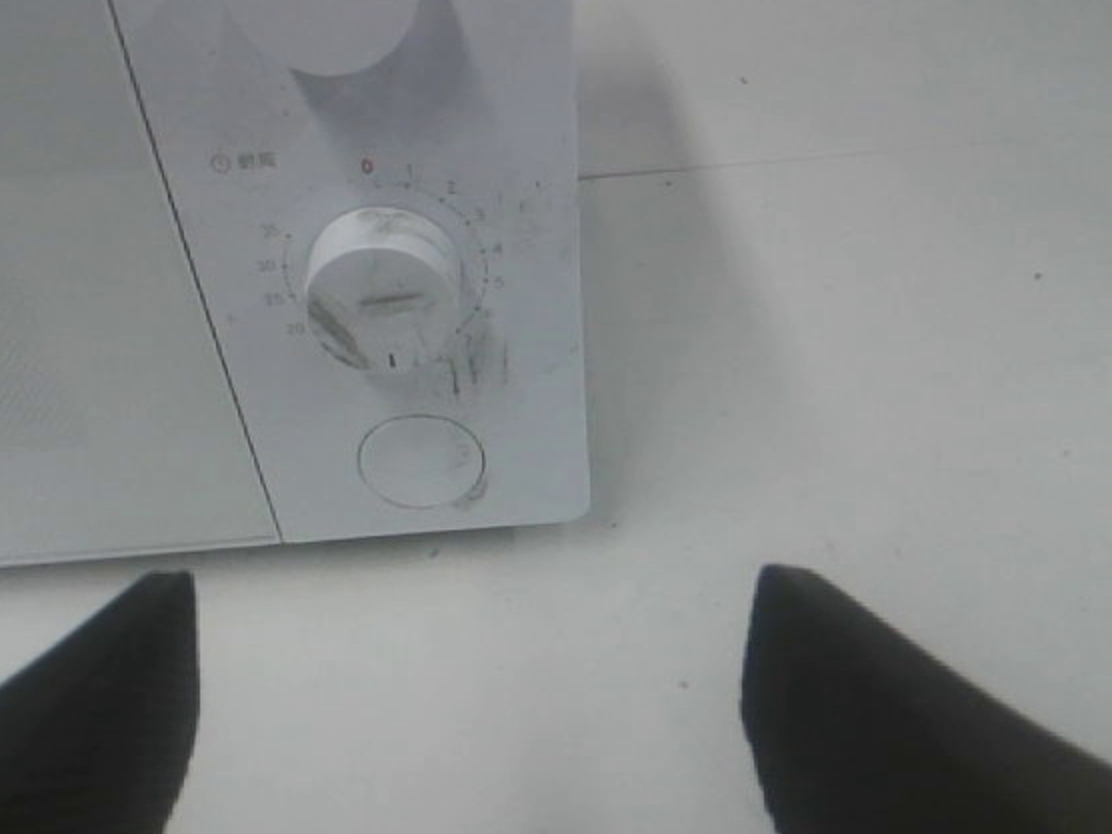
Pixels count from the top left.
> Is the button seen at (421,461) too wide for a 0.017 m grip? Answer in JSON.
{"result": true}
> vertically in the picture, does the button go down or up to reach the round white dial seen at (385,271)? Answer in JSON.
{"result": "up"}
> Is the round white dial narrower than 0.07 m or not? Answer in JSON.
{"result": true}
